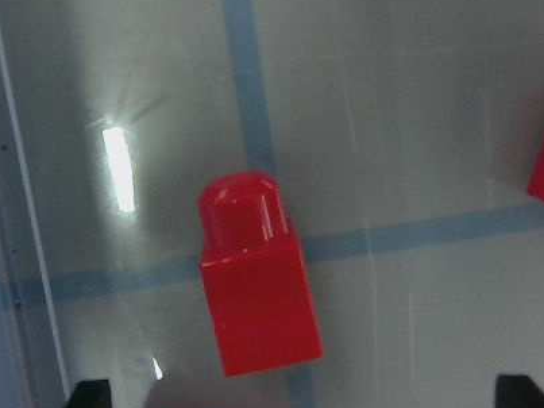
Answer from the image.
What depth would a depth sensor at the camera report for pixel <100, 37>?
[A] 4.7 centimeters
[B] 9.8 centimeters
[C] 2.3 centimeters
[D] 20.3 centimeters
[D]
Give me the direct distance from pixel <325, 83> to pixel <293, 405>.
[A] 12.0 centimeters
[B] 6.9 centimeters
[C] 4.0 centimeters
[A]
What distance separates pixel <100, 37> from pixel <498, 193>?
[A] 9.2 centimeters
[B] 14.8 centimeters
[B]
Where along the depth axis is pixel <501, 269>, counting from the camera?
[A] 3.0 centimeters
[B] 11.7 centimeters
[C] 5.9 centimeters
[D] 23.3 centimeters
[D]
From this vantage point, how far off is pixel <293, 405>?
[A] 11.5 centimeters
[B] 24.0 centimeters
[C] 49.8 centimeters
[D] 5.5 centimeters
[B]
